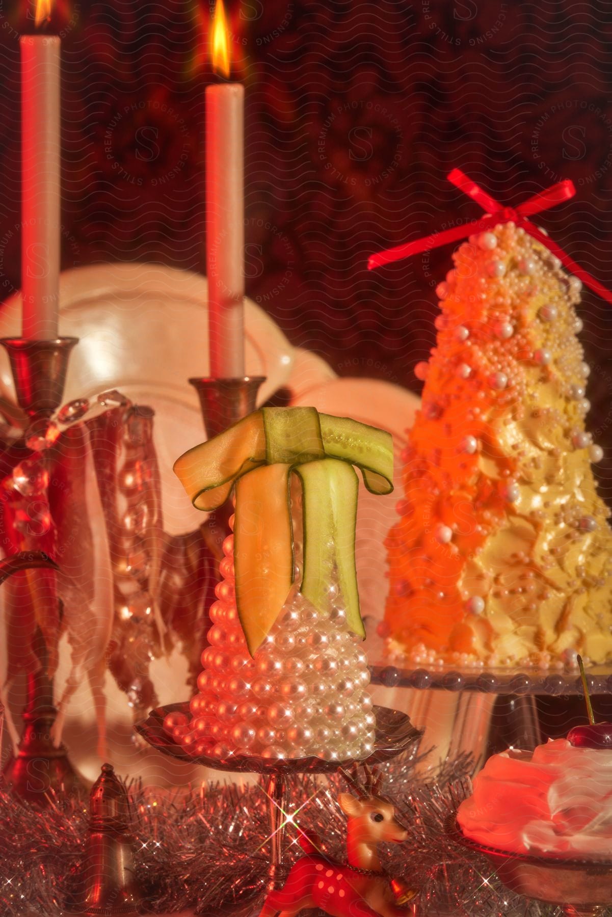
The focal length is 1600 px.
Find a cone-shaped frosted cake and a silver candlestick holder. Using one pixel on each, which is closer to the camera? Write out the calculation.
Cone-shaped frosted cake: at (285, 590), depth ≈ 80.2 cm
Silver candlestick holder: at (225, 401), depth ≈ 97.1 cm
Compare the depths: 80.2 < 97.1
Closer: cone-shaped frosted cake
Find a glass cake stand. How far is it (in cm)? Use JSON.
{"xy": [280, 770], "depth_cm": 77.4}
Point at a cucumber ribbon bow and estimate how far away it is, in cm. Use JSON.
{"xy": [270, 504], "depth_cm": 80.5}
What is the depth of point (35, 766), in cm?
98.1
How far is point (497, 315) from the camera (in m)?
0.986
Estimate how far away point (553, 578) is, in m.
0.980
